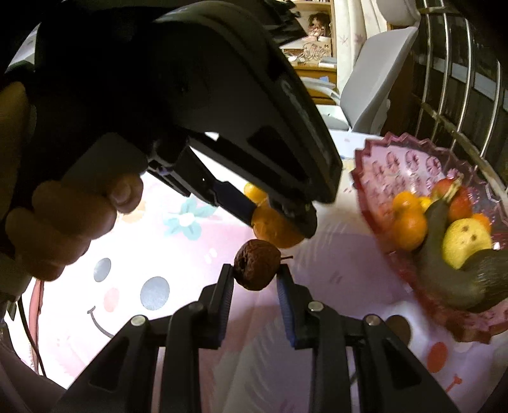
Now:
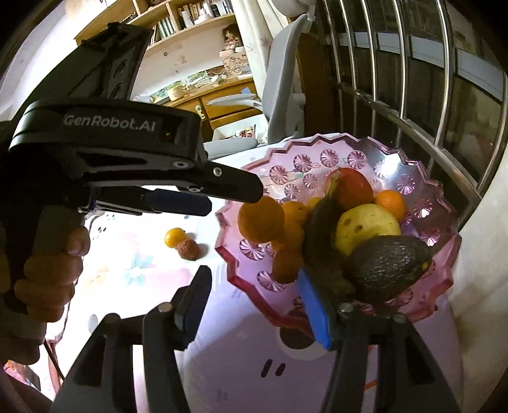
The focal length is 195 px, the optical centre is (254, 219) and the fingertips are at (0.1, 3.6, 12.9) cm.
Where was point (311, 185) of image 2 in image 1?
[416, 185]
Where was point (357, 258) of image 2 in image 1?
[481, 263]
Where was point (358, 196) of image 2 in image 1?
[466, 210]
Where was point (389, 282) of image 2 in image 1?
[499, 290]
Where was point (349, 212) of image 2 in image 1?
[463, 220]
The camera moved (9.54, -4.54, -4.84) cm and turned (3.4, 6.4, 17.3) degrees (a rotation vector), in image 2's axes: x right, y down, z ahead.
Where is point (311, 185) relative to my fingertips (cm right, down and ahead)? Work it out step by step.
In image 1: (416, 185)
Lens distortion: too large to triangulate
Depth ≈ 27.1 cm
Right of the camera ≈ 8.2 cm
Down from the camera ≈ -4.9 cm
Offset = (right, down, depth) - fingertips = (8.2, -4.9, 27.1) - (0.1, 3.6, 12.9) = (8.1, -8.5, 14.2) cm
If I closed now, would that point be between the fingertips? no
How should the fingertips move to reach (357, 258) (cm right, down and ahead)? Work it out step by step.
In image 1: (481, 263)
Lens distortion: too large to triangulate
Depth ≈ 13.6 cm
Right of the camera ≈ 8.1 cm
Down from the camera ≈ 3.1 cm
Offset = (right, down, depth) - fingertips = (8.1, 3.1, 13.6) - (0.1, 3.6, 12.9) = (8.0, -0.5, 0.7) cm
If I closed now, would that point be between the fingertips? no
